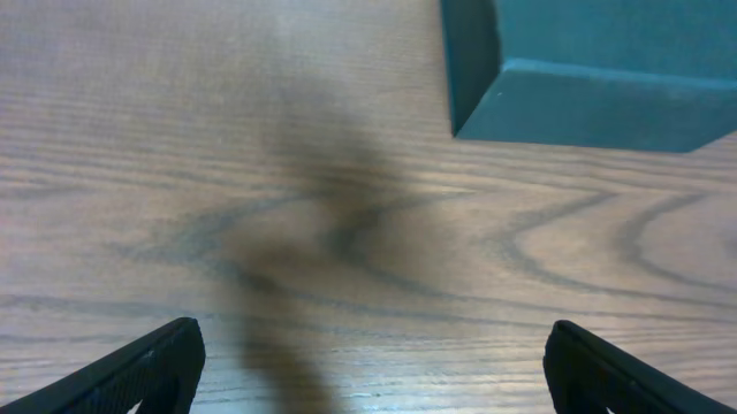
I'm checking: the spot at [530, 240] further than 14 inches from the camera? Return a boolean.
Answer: False
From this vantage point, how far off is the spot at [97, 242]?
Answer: It's 8.5 inches away.
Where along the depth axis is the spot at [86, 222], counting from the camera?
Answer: I'd estimate 8.6 inches.
